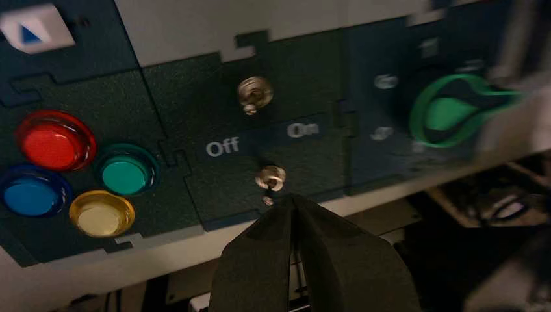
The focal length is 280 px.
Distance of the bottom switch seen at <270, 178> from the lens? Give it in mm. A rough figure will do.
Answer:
171 mm
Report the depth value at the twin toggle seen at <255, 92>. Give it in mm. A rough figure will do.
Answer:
145 mm
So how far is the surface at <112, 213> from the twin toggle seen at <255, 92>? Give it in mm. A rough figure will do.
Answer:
104 mm
